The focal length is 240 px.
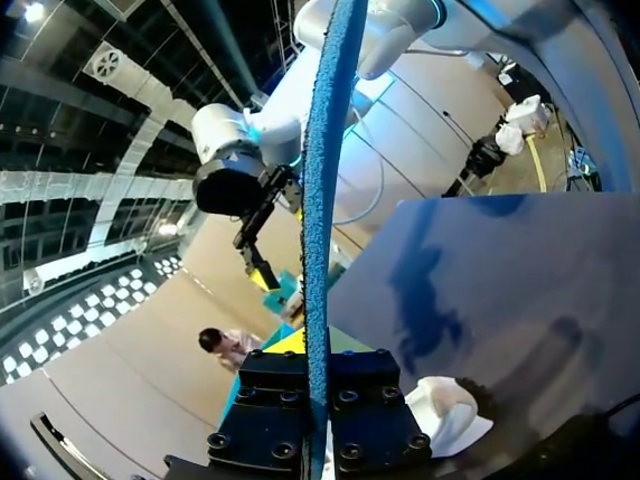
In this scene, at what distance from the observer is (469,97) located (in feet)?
5.987

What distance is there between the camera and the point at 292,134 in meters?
0.413

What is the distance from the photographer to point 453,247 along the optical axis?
0.493 m

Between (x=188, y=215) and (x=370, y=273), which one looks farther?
(x=188, y=215)

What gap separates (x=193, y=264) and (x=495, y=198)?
112.55 inches

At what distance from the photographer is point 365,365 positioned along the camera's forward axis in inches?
3.00

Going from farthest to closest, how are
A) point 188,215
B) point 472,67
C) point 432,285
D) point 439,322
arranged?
point 188,215, point 472,67, point 432,285, point 439,322

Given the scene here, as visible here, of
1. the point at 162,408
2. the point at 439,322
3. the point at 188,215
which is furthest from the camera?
the point at 188,215

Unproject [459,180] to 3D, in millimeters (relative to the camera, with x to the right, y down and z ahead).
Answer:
(1424, -602, 2067)

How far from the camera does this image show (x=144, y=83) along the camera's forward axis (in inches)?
114.88

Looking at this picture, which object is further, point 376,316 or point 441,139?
point 441,139

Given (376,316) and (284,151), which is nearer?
(284,151)

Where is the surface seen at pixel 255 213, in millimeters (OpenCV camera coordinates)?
(-84, -35, 299)

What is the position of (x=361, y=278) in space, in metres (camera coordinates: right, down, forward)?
(0.152, 0.138, 0.844)

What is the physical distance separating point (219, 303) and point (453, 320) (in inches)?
107.81

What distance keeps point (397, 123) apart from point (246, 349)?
236.6cm

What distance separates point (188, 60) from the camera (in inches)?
136.60

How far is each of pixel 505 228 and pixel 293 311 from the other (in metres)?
1.811

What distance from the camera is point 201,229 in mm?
2416

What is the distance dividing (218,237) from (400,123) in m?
2.199

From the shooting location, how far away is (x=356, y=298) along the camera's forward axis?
76.4 cm

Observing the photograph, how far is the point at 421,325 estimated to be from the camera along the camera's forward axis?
1.377 feet

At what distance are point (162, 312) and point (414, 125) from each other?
3184 mm
